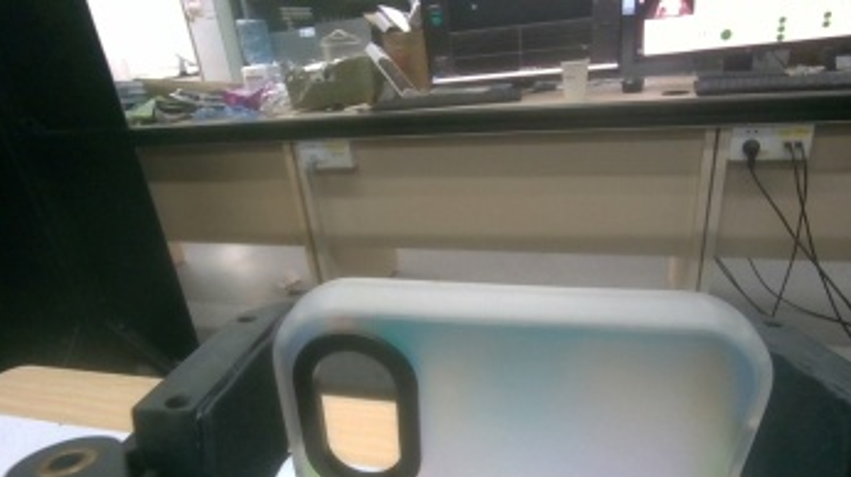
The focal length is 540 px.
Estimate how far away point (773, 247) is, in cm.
136.5
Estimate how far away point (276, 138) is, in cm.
152.1
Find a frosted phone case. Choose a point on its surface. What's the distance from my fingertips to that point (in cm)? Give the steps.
Where the fingertips would meet: at (494, 327), depth ≈ 11.2 cm
Frosted phone case: at (584, 392), depth ≈ 7.5 cm
Forward = object depth - fingertip depth = 7.5 - 11.2 = -3.7 cm
Right of the fingertips ≈ 1.0 cm
Down from the fingertips ≈ 0.7 cm
Distance = √(forward² + right² + down²) = √((-3.7)² + 1.0² + 0.7²) = 3.9 cm
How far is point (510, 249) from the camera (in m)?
1.631
